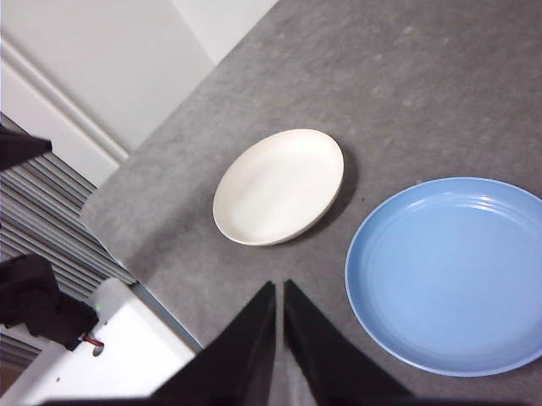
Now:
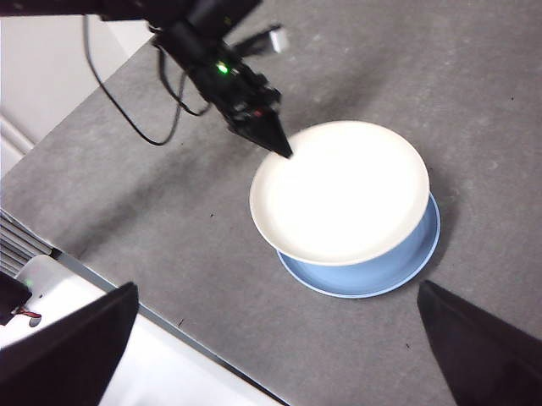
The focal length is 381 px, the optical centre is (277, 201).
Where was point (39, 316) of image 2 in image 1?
[102, 345]
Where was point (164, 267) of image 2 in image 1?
[224, 303]
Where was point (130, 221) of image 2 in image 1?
[196, 246]
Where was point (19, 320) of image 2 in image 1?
[84, 347]
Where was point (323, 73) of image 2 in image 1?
[418, 71]
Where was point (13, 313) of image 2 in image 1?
[80, 339]
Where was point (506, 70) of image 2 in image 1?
out of view
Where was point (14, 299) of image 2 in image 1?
[82, 325]
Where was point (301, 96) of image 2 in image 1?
[389, 100]
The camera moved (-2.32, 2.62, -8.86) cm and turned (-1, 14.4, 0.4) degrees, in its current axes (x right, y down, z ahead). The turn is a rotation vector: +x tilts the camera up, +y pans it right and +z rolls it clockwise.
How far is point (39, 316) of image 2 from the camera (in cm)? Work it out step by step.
Same point in image 1: (102, 345)
Lens distortion: small
Without the rotation = (102, 345) rotated by (1, -14.4, -0.4) degrees = (-29, 363)
Parallax in x = -29 − 39 = -68 px
Pixels from centre = -29 − 277 = -306 px
Depth = (focal length × move right − pixels from centre × move ahead) ÷ parallax = (381 × (-2.32) − (-306) × (-8.86)) ÷ (-68) = (-883.92 − 2711.16) ÷ (-68) = -3595.08 ÷ (-68) = 52.9 cm
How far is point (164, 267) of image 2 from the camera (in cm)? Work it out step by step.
Same point in image 1: (224, 303)
Lens distortion: small
Without the rotation = (224, 303) rotated by (1, -14.4, -0.4) degrees = (122, 303)
Parallax in x = 122 − 164 = -42 px
Pixels from centre = 122 − 277 = -155 px
Depth = (focal length × move right − pixels from centre × move ahead) ÷ parallax = (381 × (-2.32) − (-155) × (-8.86)) ÷ (-42) = (-883.92 − 1373.3) ÷ (-42) = -2257.22 ÷ (-42) = 53.7 cm
